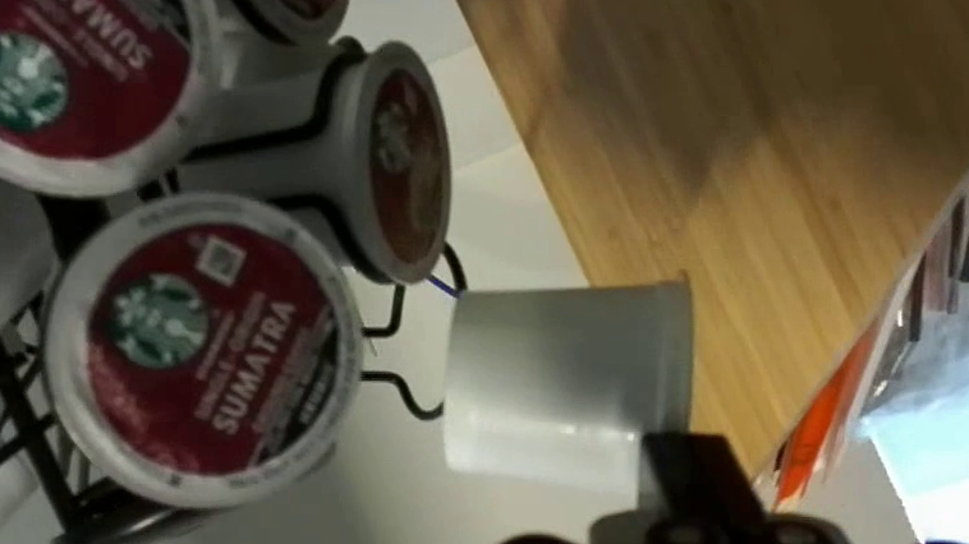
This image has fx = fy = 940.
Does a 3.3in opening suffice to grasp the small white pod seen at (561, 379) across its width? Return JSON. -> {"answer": true}
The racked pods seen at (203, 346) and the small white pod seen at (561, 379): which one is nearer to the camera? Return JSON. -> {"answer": "racked pods"}
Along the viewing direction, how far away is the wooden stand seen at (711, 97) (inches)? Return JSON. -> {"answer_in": 10.3}
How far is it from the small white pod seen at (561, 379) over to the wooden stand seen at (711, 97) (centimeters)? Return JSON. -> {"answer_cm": 12.6}
